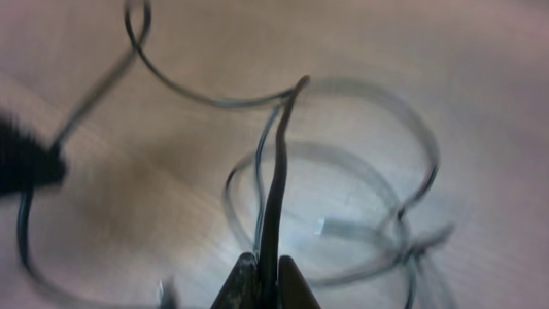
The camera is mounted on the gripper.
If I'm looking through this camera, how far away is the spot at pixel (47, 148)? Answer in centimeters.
16.8
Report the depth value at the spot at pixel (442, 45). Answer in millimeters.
369
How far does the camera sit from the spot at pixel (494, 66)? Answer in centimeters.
35.5
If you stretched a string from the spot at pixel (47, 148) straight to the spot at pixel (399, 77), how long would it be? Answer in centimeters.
33.0
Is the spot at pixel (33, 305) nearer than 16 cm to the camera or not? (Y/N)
N
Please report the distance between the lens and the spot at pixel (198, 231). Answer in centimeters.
34.8
